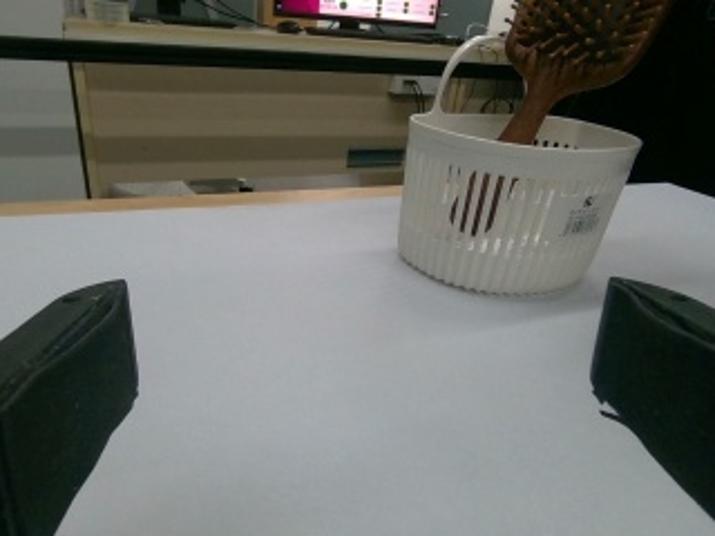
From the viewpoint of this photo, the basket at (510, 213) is 30.5cm away.
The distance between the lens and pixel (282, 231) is 39.6cm.
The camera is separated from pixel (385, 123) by 162.0cm.
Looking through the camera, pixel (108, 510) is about 15.9cm away.
